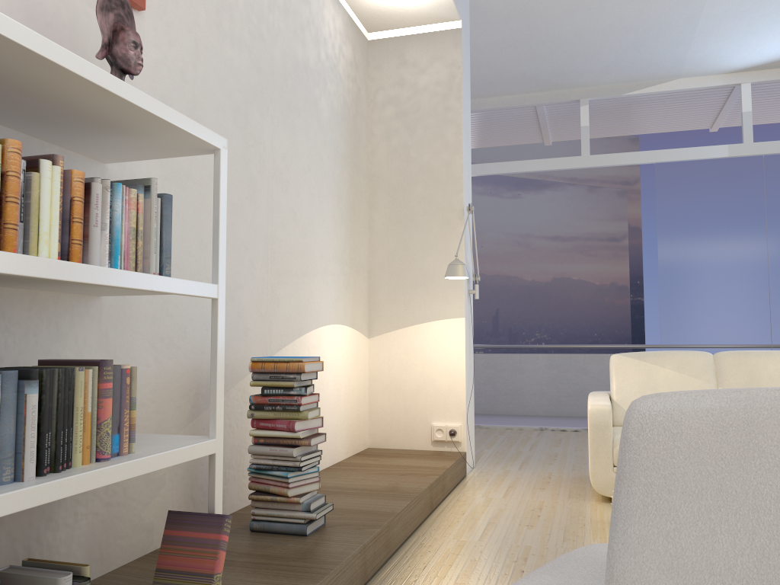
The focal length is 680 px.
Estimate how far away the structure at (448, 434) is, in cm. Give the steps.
Edges: (431, 433), (460, 433)
True span ~ 20.1 cm
Apparent span = 460 - 431 = 29 px
Depth = focal length * true span / apparent span = 680 * 20.1 / 29 = 471.3 cm
